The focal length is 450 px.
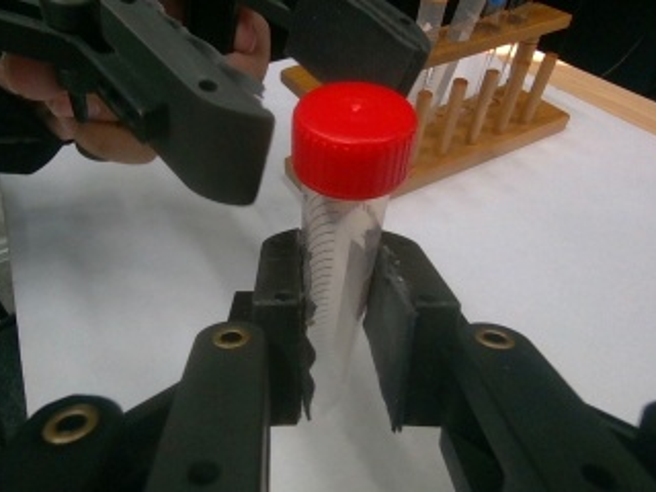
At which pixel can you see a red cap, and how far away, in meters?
[353, 140], 0.056 meters

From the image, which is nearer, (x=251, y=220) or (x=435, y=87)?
(x=251, y=220)

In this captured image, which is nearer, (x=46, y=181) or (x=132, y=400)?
(x=132, y=400)

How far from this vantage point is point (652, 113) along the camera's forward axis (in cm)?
46.2

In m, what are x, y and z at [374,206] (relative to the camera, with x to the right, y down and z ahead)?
(0.007, -0.006, 0.067)

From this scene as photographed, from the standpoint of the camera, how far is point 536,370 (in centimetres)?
6.4

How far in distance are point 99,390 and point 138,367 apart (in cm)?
2.1

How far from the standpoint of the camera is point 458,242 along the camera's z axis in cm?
30.2

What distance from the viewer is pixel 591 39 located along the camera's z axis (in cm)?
135.5

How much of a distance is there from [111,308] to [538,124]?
1.155 feet

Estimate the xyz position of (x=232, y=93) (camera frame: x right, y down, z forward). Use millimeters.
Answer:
(-16, -25, 72)

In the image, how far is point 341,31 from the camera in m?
0.11

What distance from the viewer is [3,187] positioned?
33.1 centimetres

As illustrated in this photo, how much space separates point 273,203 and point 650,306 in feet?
0.79

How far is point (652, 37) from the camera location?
51.24 inches

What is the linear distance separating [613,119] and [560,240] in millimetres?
185

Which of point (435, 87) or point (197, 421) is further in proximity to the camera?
point (435, 87)

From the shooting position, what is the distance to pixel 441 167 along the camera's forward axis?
336 mm
